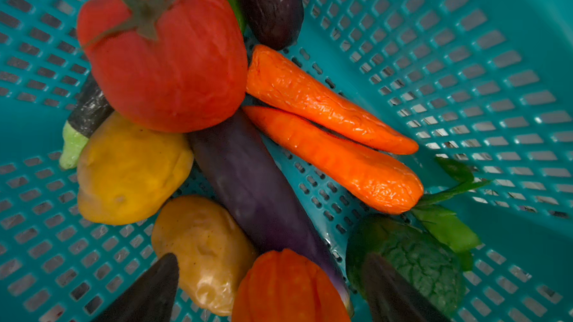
Operator: Ignoring left-right and up-down, how far ahead of the fingers along the gripper's axis is the teal basket at (458,57)?
a. 4.9cm b. 7.3cm
Robot: a
Operator: How far laterally do the gripper fingers have to travel to be aligned with the purple eggplant at (252,183)? [centimetres]
Robot: Left: 1.0cm
Operator: How much further along its pointing direction must the tool tip go to reach the level of the purple eggplant at (252,183)?
a. 9.7cm b. 5.3cm c. 17.5cm
Robot: b
Operator: Where does the teal basket at (458,57) sit, left or right, with respect to the gripper?
a. left b. right
Robot: b
Operator: How far forward, along the gripper's axis, is the red tomato at (162,57) from the tips of the jaws? [centimetres]
Robot: 3.2cm
Operator: So is the red tomato at (162,57) left of the fingers, or right of them?
a. right b. left
Robot: b
Operator: Where does the orange fruit at (288,297) sit laterally compared with the fingertips? [centimetres]
Robot: Right: 1.0cm
